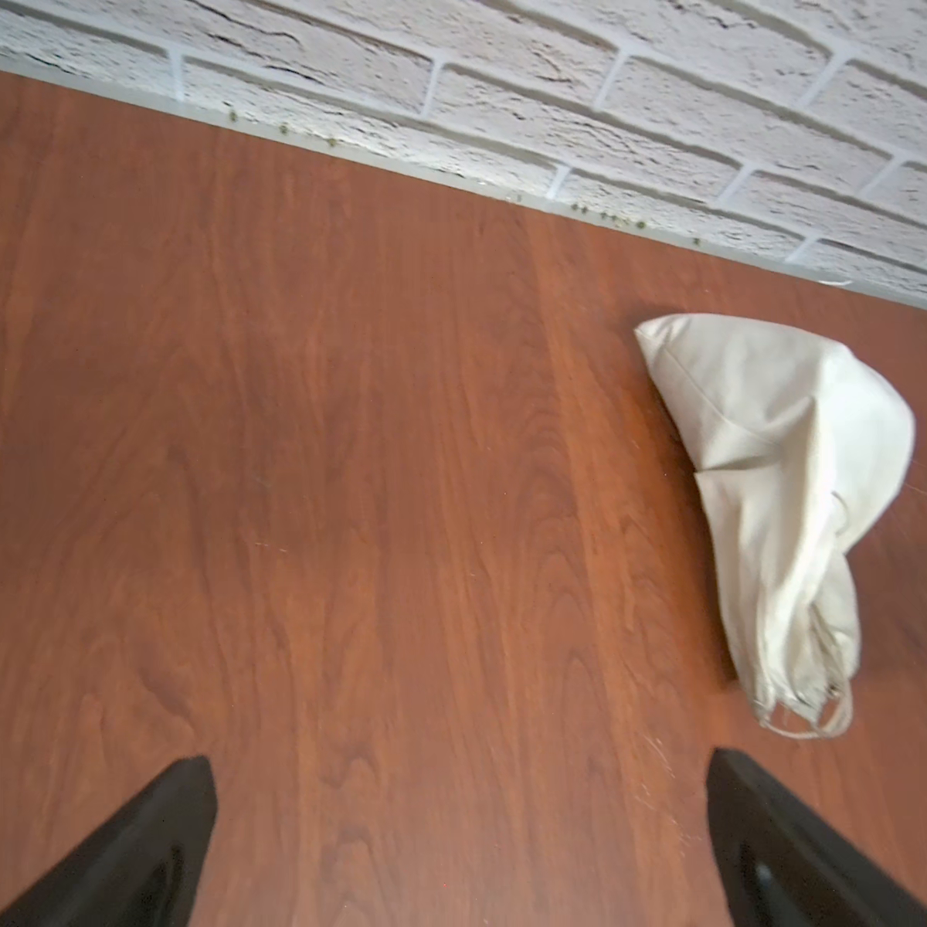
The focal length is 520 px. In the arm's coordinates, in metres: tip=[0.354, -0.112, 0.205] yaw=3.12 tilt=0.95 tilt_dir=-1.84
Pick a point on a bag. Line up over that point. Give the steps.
Bag: at (796, 426)
Going straight down, the gripper lands at: (338, 754)
Error right in the picture: about 0.251 m
Error up in the picture: about 0.170 m
Picture right, in the arm's axes = (cos(yaw), sin(yaw)) = (cos(3.12), sin(3.12)) = (-1.000, 0.022)
Picture up, in the arm's axes = (-sin(yaw), cos(yaw)) = (-0.022, -1.000)
Move = error right * picture right + error up * picture up = 0.251 * (-1.000, 0.022) + 0.170 * (-0.022, -1.000) = (-0.255, -0.164) m
Goal = tip + move = (0.354, -0.112) + (-0.255, -0.164) = (0.099, -0.276) m
Distance to move = sqrt((-0.255)^2 + (-0.164)^2) = 0.303 m
Lined up before the move (within 0.02 m)? 0.303 >= 0.02, so no
